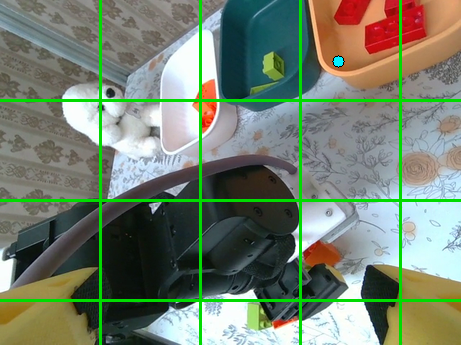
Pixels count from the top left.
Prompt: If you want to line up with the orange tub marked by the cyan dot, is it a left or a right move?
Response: right

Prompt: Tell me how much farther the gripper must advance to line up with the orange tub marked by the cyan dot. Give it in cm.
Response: 34cm

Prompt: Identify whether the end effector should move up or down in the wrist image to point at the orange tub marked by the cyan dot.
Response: up

